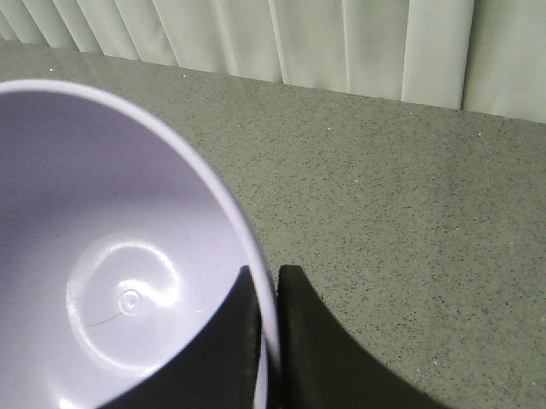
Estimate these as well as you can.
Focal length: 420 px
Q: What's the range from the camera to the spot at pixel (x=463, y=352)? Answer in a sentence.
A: The spot at pixel (x=463, y=352) sits about 41.2 cm away.
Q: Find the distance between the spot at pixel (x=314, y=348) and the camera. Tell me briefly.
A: About 7.7 cm.
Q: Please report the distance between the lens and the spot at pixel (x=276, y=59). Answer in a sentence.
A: I'd say 79.4 cm.
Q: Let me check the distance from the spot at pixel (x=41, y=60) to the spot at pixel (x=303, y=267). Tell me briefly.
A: About 98.2 cm, straight-line.
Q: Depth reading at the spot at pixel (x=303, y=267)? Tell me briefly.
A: Depth: 52.0 cm.
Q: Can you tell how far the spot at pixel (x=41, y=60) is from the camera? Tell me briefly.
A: Roughly 111.9 cm from the viewpoint.
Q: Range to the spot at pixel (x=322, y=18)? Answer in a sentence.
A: I'd say 69.3 cm.
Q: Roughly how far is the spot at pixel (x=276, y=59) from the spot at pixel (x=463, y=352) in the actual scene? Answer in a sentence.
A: It's about 58.4 cm.
